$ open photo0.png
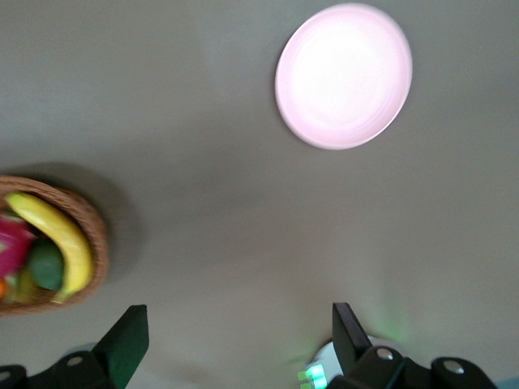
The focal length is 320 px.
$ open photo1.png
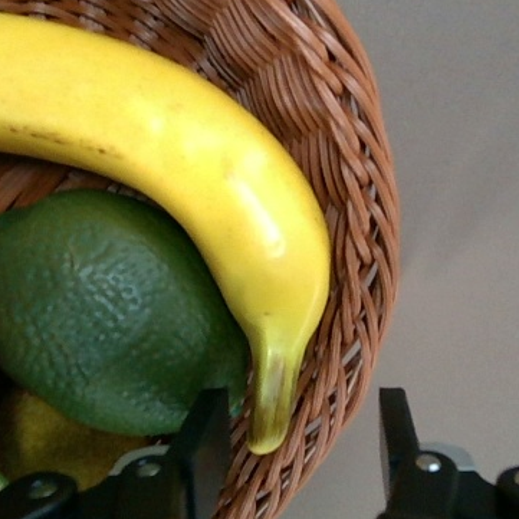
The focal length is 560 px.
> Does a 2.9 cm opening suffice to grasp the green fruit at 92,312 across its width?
No
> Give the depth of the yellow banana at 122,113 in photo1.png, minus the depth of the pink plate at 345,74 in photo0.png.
-33.3 cm
